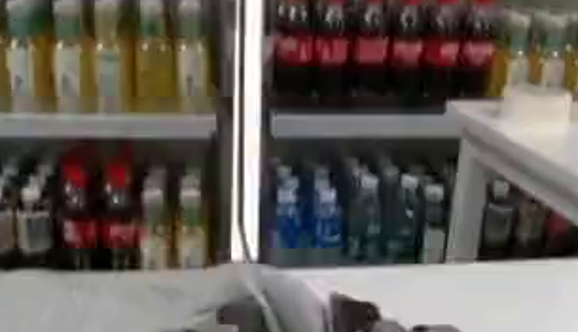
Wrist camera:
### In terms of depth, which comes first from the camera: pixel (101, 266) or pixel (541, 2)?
pixel (101, 266)

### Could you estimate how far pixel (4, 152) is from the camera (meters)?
1.32

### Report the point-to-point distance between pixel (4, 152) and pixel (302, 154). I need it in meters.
0.64

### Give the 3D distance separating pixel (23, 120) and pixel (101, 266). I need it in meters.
0.31

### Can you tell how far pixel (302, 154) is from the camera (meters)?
1.39

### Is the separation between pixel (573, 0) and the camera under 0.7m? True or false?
false

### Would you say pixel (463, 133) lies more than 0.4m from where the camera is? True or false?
true

